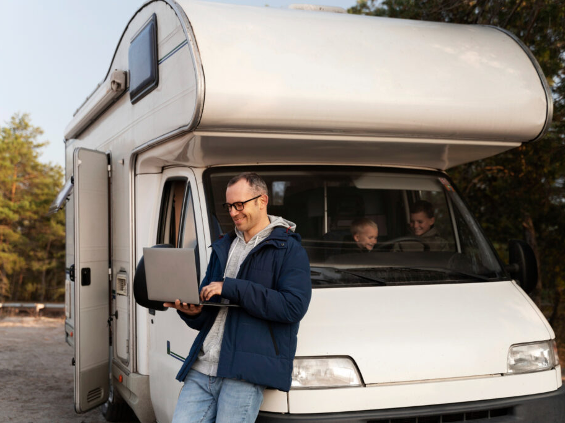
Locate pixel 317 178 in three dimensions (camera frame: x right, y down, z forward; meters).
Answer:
(0.23, -0.21, 4.10)

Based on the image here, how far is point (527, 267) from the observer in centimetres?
405

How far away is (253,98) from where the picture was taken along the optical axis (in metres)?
3.33

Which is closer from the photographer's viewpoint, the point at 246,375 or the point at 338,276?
the point at 246,375

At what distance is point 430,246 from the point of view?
4.10 m

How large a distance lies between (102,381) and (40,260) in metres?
28.9

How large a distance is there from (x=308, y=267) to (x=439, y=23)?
236 centimetres

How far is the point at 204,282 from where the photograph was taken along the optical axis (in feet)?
9.98

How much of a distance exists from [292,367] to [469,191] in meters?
8.49

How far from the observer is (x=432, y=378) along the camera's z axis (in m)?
3.06

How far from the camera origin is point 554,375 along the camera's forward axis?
11.0ft

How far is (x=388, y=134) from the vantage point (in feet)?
12.1

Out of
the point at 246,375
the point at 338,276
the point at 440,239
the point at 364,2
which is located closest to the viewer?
the point at 246,375

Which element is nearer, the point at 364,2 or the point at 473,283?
the point at 473,283

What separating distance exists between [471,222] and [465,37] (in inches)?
48.0

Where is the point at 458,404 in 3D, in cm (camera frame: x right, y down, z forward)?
(86, 94, 308)

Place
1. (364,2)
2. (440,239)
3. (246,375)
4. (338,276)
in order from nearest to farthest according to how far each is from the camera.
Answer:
(246,375) → (338,276) → (440,239) → (364,2)

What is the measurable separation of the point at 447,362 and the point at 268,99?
163 cm

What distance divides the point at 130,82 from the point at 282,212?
1.63m

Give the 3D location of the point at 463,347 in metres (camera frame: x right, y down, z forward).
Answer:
(0.90, 0.68, 3.15)

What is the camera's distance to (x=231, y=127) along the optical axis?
11.1ft

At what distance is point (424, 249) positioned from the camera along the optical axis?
4.04 m

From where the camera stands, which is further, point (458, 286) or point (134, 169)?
point (134, 169)
